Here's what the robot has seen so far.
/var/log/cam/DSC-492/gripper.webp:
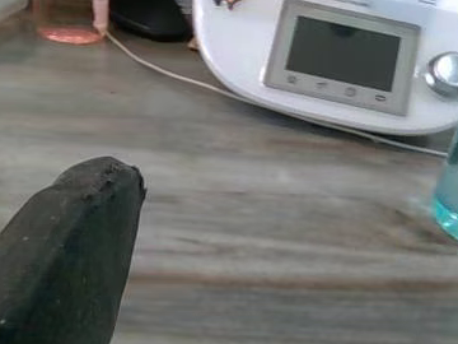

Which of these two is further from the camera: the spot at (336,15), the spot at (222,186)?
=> That's the spot at (336,15).
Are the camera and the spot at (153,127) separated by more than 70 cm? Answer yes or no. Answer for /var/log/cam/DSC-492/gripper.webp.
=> no
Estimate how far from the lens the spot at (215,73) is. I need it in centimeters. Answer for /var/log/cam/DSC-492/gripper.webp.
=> Roughly 42.2 cm from the viewpoint.
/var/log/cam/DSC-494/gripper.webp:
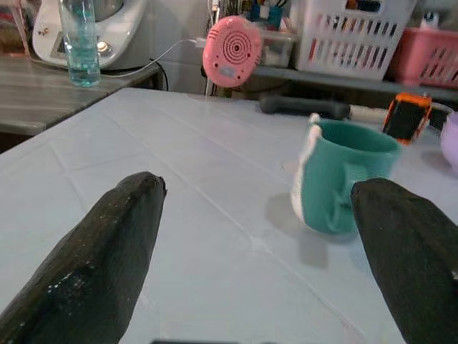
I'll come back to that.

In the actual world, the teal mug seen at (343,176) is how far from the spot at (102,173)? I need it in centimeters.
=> Estimated: 25.2 cm.
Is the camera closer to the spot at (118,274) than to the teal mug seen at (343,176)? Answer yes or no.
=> yes
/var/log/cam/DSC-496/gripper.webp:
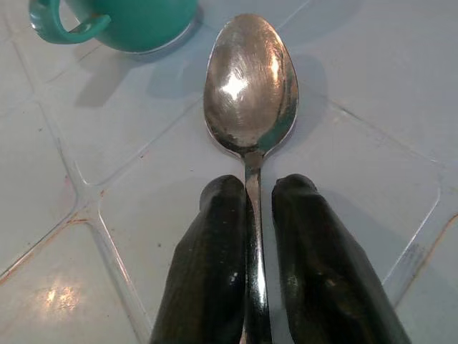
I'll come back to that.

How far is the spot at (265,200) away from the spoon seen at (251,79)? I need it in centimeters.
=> Best guess: 4.9 cm.
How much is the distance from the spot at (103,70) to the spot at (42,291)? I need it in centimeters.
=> It's about 12.0 cm.
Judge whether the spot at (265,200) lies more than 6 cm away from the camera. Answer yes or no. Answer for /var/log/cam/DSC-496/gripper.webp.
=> yes
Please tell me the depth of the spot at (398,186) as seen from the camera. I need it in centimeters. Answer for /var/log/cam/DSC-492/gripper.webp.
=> Somewhere near 36.2 cm.
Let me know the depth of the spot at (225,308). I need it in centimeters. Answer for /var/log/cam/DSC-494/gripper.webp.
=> About 18.9 cm from the camera.
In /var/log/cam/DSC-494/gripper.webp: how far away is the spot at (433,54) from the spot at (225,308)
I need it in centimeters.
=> Somewhere around 73.2 cm.
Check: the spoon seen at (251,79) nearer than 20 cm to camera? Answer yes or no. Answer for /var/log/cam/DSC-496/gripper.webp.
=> yes
